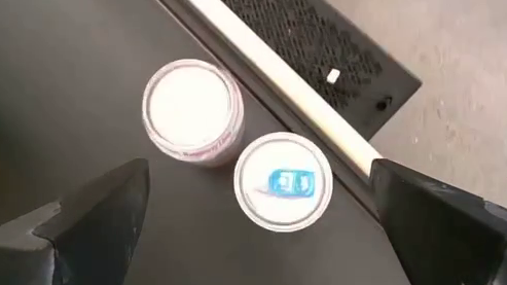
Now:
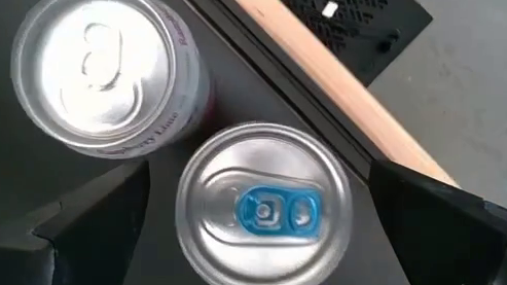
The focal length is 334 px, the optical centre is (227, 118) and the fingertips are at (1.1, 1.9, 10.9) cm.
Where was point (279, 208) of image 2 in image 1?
[291, 180]
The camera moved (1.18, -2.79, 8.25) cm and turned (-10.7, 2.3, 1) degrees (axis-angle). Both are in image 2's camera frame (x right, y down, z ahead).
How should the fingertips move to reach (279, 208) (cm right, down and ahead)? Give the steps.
In image 1: (291, 180)
Lens distortion: small
Without the rotation = (291, 180) rotated by (10.7, -2.3, -1) degrees = (277, 116)
Parallax in y = 116 - 208 = -92 px
Pixels from centre = 116 - 118 = -2 px
Depth = (focal length × move down - pixels from centre × move ahead) / parallax = (334 × (-2.79) - (-2) × 8.25) / (-92) = (-931.86 - (-16.5)) / (-92) = -915.36 / (-92) = 9.9 cm
Right of the camera = (x - centre x) × depth / focal length = (279 - 227) × 9.9 / 334 = 1.5 cm
Down from the camera = (y - centre y) × depth / focal length = (208 - 118) × 9.9 / 334 = 2.7 cm
From the fingertips = (right, down, depth) - fingertips = (1.5, 2.7, 9.9) - (1.1, 1.9, 10.9) = (0.4, 0.8, -1.0) cm
Between the fingers? yes
